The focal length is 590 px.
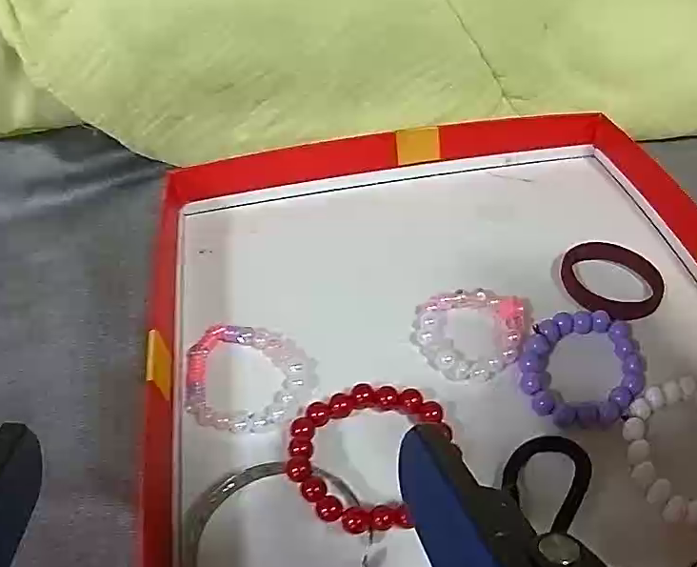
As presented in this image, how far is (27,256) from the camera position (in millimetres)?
310

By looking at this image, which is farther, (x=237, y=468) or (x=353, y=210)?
(x=353, y=210)

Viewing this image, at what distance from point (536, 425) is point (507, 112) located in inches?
8.44

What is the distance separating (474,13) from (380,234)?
0.154m

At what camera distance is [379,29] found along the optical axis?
12.42 inches

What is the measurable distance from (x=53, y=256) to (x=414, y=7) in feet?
0.847

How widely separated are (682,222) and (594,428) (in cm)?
13.6

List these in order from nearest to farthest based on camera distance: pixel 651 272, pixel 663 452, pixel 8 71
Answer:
pixel 663 452 → pixel 651 272 → pixel 8 71

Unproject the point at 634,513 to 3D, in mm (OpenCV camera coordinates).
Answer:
(108, 81, 184)

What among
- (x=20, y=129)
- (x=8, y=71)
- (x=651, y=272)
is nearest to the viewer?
(x=651, y=272)

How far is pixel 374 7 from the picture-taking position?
0.309 meters

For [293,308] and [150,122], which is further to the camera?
[150,122]

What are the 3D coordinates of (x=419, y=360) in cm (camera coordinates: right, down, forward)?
(3.0, 3.1, 24.0)

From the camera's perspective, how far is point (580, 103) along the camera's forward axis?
1.151ft

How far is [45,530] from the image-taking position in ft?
0.608

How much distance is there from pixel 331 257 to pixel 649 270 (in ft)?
0.526

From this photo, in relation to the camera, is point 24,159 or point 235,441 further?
point 24,159

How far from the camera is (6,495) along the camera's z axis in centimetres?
8.1

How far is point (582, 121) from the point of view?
33.0cm

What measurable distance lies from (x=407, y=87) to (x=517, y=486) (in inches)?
9.26

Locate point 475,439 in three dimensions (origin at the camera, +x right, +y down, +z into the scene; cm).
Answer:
(5.0, 5.8, 21.2)

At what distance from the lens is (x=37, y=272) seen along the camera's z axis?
299mm

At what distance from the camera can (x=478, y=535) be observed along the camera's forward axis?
82 millimetres
